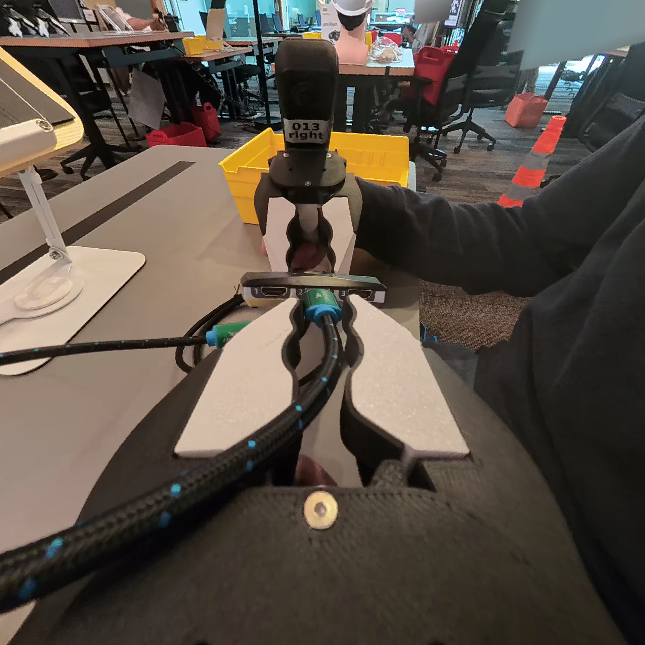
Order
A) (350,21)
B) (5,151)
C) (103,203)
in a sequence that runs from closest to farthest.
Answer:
(5,151), (103,203), (350,21)

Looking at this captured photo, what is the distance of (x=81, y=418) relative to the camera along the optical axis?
26.0 cm

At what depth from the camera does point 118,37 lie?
1.655 m

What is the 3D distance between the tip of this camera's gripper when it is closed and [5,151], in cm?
37.0

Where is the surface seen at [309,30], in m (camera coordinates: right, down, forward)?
(-0.213, -4.950, 4.586)

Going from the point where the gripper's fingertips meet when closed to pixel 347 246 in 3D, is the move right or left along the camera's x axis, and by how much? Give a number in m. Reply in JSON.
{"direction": "right", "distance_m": 0.021}

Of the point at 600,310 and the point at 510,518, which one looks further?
the point at 600,310

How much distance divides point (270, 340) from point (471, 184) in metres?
2.814

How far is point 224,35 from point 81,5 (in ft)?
7.918

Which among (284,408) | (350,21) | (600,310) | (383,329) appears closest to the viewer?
(284,408)

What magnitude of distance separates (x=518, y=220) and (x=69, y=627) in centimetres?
46.7

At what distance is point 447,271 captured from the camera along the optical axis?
38.1 centimetres

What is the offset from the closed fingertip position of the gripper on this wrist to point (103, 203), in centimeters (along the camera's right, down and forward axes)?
(-45.2, -23.6, 41.6)

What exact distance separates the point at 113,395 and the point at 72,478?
0.245ft

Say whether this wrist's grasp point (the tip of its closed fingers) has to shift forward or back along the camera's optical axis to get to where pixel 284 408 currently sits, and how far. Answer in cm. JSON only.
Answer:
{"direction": "back", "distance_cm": 7.0}

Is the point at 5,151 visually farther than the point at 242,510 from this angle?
Yes

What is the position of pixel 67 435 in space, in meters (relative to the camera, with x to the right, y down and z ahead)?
(-0.234, 0.104, 0.249)

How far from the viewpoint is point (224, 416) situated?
70 millimetres

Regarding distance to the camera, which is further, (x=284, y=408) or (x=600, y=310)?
(x=600, y=310)

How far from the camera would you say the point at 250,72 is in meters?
3.666

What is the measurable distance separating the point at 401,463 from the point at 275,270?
0.185 meters

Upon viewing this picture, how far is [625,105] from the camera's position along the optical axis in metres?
1.672

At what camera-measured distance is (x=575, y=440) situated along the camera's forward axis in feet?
0.588

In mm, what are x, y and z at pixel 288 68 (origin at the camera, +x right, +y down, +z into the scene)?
(-23, -175, 186)

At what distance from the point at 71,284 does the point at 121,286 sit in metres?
0.064

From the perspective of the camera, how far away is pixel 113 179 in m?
0.637

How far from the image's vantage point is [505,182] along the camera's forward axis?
7.633ft
